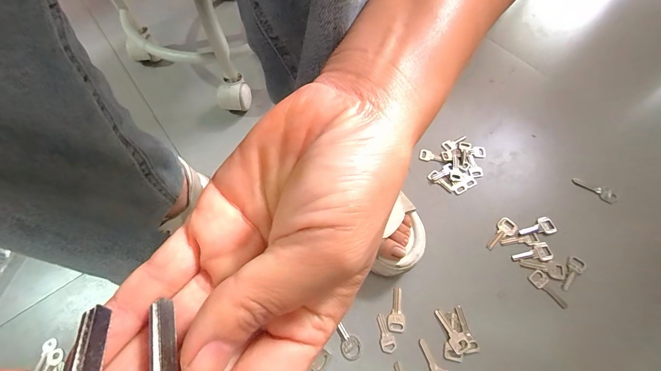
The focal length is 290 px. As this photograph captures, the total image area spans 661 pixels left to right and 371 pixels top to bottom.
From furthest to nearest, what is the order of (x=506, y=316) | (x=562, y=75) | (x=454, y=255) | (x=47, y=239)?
(x=562, y=75)
(x=454, y=255)
(x=506, y=316)
(x=47, y=239)

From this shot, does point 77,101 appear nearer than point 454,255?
Yes

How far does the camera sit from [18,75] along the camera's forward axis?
0.148 m

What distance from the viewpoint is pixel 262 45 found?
0.662 ft

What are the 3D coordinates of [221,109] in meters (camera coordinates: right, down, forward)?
(-0.191, -0.133, 0.512)

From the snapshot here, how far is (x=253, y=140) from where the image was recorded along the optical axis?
107 mm

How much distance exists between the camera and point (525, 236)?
0.391m

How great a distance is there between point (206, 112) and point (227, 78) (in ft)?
0.253

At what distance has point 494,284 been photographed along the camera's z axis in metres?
0.380

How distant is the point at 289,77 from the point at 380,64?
13.4 centimetres

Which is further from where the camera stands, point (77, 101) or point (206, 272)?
point (77, 101)

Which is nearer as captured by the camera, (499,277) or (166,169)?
(166,169)

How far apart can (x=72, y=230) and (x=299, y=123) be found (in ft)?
0.532

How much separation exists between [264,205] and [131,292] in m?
0.048

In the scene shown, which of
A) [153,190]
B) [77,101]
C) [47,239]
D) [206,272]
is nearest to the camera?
[206,272]

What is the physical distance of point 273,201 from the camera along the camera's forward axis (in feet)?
0.350

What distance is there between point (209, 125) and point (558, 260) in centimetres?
55.7

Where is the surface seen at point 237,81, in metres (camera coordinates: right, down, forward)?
(-0.152, -0.171, 0.481)

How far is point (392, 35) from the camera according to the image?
117mm

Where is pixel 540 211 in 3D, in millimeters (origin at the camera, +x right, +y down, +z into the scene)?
(294, 36, 411)

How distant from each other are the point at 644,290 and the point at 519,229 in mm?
156

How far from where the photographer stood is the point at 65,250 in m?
0.170

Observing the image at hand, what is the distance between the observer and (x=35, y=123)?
0.545ft
